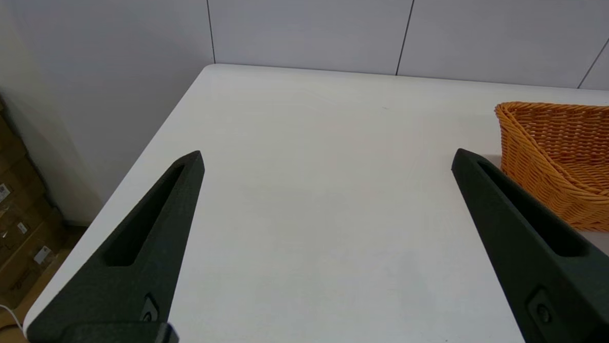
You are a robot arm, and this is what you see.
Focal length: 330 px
The spot at pixel column 174, row 21 vs the spot at pixel column 216, row 316: how much deeper into the scene is the first? Measure in mm.
Answer:
341 millimetres
From this vantage point, how far off is the orange-brown wicker basket at column 571, row 160? Measure in mm.
Answer:
489 millimetres
What's the distance to the spot at pixel column 266, row 11 from the camera position? Measure in mm.
Answer:
608 millimetres
Need the closer of the spot at pixel column 379, row 253 and the spot at pixel column 492, row 238 to the camera.
Answer:
the spot at pixel column 492, row 238
Calculate the distance from the spot at pixel column 379, row 253 to the spot at pixel column 174, row 21. Measure in mm.
Answer:
561 millimetres
Please report the distance between the lens and the spot at pixel column 107, row 215. Measure in mm.
Answer:
356 millimetres
